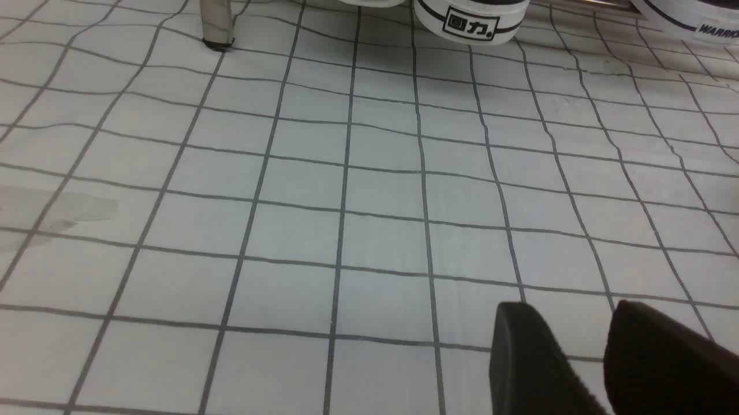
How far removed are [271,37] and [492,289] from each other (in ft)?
0.87

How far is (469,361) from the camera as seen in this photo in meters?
0.24

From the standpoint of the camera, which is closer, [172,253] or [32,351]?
[32,351]

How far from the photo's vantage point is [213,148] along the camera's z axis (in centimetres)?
31.0

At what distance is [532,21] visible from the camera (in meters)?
0.50

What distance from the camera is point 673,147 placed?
1.277ft

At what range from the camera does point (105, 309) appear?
9.00 inches

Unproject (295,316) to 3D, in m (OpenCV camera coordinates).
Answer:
(-0.035, 0.047, 0.240)

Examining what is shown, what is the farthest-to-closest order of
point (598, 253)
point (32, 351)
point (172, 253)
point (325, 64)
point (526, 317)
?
1. point (325, 64)
2. point (598, 253)
3. point (172, 253)
4. point (32, 351)
5. point (526, 317)

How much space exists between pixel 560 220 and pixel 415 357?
0.14m

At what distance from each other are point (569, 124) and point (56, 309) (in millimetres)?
344

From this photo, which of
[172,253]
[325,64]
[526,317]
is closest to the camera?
[526,317]

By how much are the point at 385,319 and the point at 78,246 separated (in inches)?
5.88

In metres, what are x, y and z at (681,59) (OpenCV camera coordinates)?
(0.290, -0.145, 0.491)

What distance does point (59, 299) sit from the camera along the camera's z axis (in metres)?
0.23

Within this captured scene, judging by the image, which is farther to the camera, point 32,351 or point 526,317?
point 32,351

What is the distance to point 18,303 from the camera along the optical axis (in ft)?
0.73

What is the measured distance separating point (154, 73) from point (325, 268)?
19.5 centimetres

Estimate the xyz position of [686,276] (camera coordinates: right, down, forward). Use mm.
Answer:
(178, 35, 297)

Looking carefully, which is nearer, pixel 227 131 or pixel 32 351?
pixel 32 351

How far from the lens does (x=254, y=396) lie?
21.2 centimetres

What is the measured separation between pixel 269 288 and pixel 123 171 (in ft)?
0.37

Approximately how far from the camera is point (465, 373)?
0.23 metres
